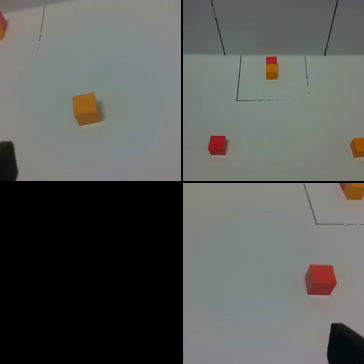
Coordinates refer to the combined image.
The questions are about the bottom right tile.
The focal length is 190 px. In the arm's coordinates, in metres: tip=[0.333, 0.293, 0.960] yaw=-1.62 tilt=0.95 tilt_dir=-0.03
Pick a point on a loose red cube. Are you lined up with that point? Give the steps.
Loose red cube: at (320, 279)
Going straight down, the gripper lands at: (251, 360)
Offset right in the picture ≈ 0.110 m
Offset up in the picture ≈ 0.114 m
Picture right, in the arm's axes = (cos(yaw), sin(yaw)) = (cos(-1.62), sin(-1.62)) = (-0.049, -0.999)
Picture up, in the arm's axes = (-sin(yaw), cos(yaw)) = (0.999, -0.049)
Move = offset right * picture right + offset up * picture up = 0.110 * (-0.049, -0.999) + 0.114 * (0.999, -0.049) = (0.108, -0.115) m
Target = tip + move = (0.333, 0.293) + (0.108, -0.115) = (0.441, 0.178) m
Length of the move = sqrt(0.108^2 + (-0.115)^2) = 0.158 m
Lined up (within 0.02 m)? 0.158 >= 0.02, so no
